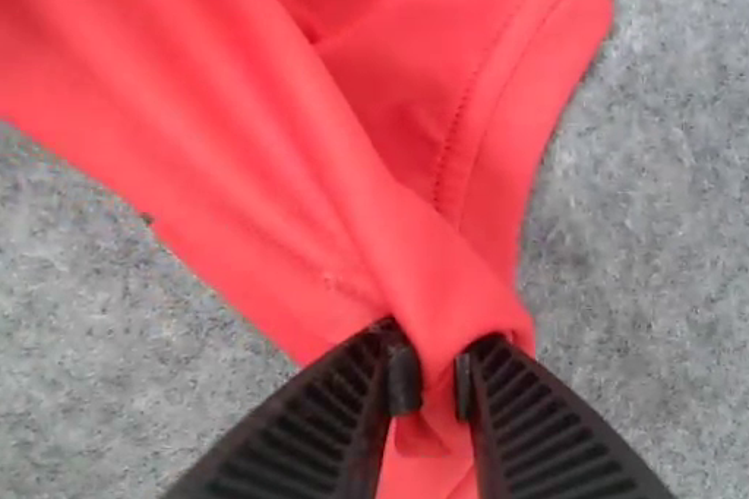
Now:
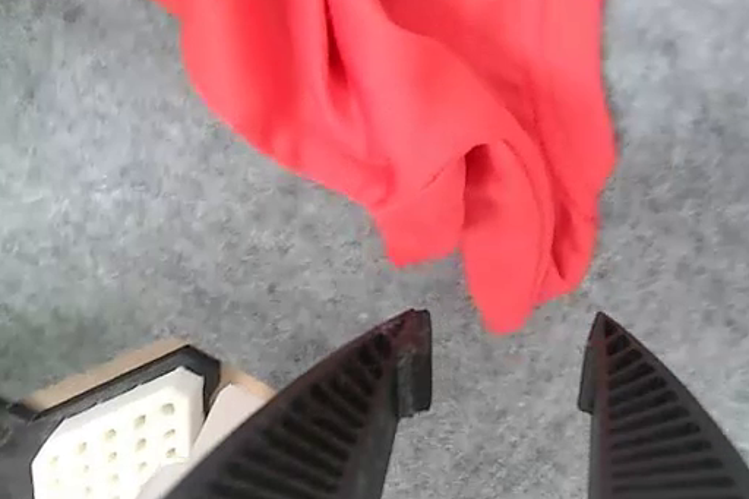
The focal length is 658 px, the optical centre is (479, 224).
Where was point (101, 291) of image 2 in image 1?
out of view
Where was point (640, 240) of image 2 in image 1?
hidden
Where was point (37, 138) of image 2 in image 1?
out of view
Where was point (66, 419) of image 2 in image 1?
out of view
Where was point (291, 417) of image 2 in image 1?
on the gripper
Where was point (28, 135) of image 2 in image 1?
out of view
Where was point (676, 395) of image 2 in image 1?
on the gripper
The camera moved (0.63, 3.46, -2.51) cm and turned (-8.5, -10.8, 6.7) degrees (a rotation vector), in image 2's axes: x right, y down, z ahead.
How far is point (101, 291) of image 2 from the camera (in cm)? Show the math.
In image 1: out of view, so can't triangulate
Depth ≈ 22.5 cm
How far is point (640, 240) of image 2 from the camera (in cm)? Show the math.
In image 1: hidden, so can't triangulate
Depth ≈ 24.1 cm
